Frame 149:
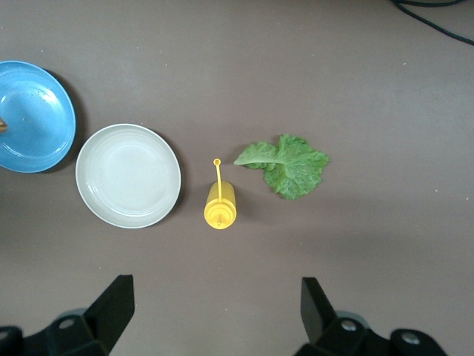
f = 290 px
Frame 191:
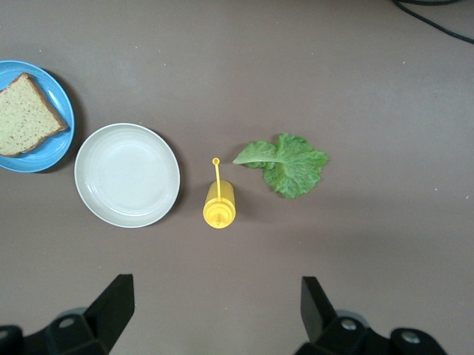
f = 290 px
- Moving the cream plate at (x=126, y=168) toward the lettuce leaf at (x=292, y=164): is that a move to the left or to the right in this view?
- Right.
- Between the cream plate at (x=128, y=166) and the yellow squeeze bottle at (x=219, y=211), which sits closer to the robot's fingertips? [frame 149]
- The yellow squeeze bottle.
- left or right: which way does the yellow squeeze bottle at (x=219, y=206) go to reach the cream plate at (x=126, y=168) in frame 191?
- Left.
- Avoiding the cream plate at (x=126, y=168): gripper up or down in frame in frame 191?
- Down.
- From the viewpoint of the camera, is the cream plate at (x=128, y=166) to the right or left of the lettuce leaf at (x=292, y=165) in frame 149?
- Left.
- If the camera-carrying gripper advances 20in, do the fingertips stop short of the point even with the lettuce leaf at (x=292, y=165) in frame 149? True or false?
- False.
